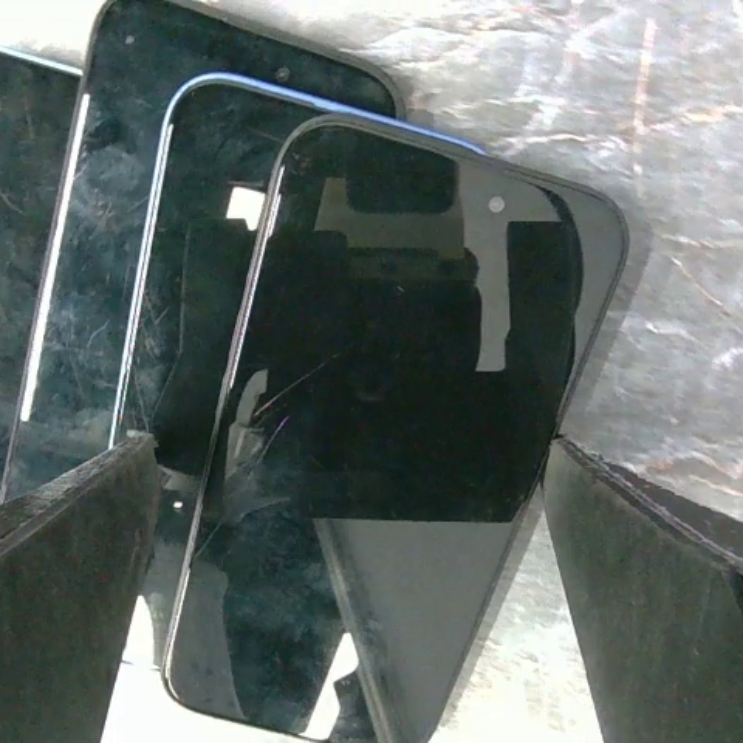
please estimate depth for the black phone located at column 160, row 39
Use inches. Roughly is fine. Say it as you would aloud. six inches
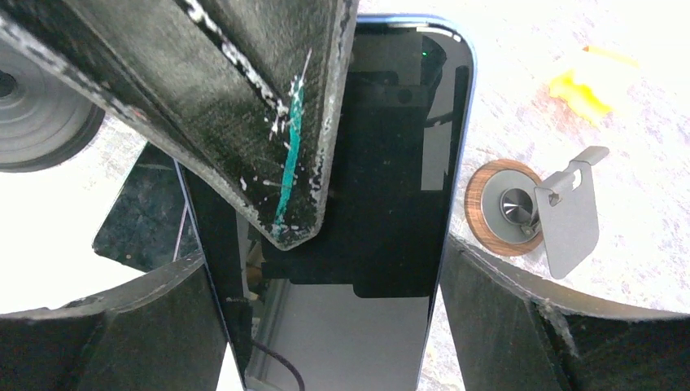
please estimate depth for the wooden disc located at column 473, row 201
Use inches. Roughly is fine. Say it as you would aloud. thirteen inches
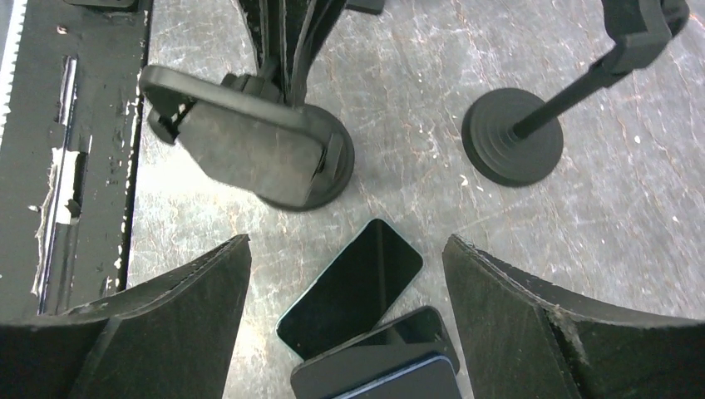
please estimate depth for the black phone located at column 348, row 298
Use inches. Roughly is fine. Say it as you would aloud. thirteen inches
